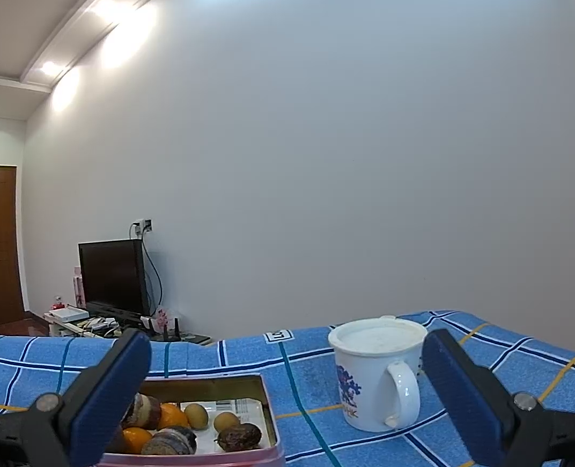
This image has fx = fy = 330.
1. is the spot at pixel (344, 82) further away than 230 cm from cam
No.
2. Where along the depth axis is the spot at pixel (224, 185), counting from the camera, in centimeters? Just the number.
155.7
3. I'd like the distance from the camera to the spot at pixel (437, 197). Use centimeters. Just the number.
107.8
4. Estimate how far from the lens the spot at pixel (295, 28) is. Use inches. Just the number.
52.7
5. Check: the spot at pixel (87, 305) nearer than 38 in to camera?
No.
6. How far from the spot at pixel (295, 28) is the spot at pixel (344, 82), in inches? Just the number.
16.2
